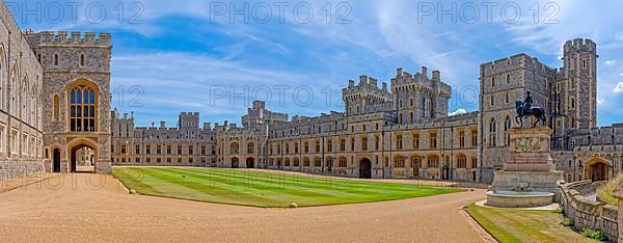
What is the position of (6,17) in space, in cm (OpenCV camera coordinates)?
(-1682, -576, 2708)

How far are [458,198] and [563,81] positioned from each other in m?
25.7

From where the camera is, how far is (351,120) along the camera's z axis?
200 ft

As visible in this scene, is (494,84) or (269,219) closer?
(269,219)

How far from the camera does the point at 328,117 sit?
2707 inches

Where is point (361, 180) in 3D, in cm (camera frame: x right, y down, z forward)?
(455, 530, 4431)

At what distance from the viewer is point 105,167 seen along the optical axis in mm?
38406

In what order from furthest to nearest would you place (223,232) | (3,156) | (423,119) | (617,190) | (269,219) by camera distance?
(423,119) > (3,156) > (269,219) > (223,232) > (617,190)

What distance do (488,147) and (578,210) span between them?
1251 inches

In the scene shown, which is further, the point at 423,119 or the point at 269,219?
the point at 423,119

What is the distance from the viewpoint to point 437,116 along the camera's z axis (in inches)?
2386

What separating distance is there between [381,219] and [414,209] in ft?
12.7

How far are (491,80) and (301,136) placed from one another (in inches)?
1328

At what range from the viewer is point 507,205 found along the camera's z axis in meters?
18.4

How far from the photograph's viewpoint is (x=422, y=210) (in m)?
17.6

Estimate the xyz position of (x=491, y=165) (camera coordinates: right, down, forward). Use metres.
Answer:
(15.50, 3.80, 42.22)

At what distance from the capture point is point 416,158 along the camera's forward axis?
173ft

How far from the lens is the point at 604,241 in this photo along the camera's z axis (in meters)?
10.0

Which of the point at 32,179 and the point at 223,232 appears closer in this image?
the point at 223,232

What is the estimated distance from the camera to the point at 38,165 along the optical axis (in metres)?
35.5

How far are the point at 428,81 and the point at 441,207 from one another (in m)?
41.3

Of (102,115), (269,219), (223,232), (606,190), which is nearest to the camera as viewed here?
(223,232)

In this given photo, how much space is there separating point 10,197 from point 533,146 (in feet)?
73.4
